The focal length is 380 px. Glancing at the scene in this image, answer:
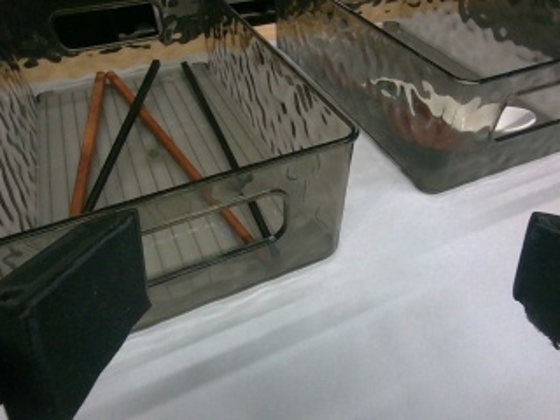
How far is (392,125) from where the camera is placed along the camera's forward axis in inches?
9.68

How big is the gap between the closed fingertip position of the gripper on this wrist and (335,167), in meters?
0.05

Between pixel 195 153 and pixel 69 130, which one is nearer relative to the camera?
pixel 195 153

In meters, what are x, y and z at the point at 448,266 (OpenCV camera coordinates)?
(0.090, 0.030, 0.198)

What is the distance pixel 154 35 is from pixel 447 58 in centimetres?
28.0

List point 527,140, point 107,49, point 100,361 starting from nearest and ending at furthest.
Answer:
point 100,361 < point 527,140 < point 107,49

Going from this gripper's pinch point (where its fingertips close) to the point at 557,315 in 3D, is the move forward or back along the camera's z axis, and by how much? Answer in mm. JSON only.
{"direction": "back", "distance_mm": 40}

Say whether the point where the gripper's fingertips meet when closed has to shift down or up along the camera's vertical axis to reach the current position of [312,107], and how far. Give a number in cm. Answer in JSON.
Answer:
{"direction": "up", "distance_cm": 5.8}

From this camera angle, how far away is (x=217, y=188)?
0.14 metres

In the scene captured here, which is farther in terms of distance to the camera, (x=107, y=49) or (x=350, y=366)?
(x=107, y=49)

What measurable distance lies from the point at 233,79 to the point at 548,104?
0.25m

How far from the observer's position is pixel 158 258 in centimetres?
20.6

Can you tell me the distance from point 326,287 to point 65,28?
304 mm

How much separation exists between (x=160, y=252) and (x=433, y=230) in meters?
0.15

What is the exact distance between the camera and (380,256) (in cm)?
20.4

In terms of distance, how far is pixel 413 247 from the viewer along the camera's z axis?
0.21 m

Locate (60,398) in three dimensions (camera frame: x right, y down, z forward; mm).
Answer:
(-35, 30, 61)

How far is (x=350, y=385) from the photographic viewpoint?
15.8 cm

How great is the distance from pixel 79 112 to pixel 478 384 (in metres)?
0.33

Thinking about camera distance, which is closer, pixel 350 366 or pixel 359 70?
pixel 350 366

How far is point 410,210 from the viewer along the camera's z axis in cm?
22.7

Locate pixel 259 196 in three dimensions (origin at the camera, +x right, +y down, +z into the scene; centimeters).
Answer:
(-0.8, -0.5, 15.1)

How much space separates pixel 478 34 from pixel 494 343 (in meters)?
0.29

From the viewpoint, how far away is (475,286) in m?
0.19

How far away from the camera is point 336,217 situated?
18.3 centimetres

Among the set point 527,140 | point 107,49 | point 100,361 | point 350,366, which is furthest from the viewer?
point 107,49

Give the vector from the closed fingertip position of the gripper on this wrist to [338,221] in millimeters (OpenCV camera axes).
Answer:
(15, -2, 73)
